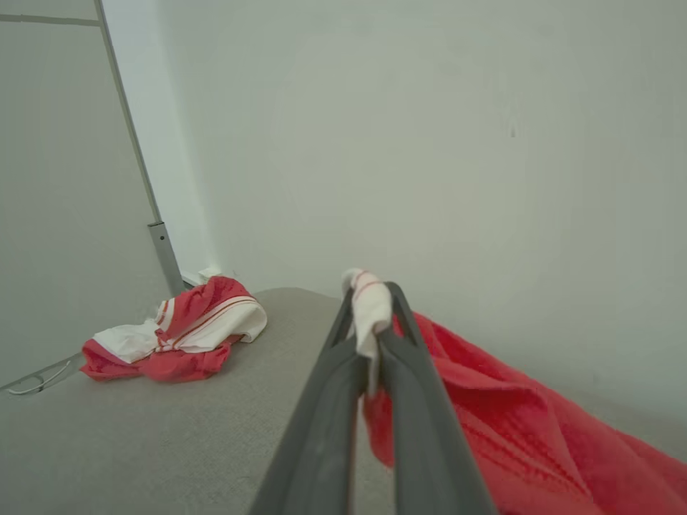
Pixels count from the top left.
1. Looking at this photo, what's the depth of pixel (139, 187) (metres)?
roughly 1.112 metres
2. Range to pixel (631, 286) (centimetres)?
roughly 39.2 centimetres
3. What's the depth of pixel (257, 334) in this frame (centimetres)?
roughly 48.0 centimetres
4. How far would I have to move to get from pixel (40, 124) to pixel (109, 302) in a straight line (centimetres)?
roughly 49.1 centimetres
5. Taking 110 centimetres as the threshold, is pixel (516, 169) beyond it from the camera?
no
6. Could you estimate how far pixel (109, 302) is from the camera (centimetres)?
roughly 110.2 centimetres
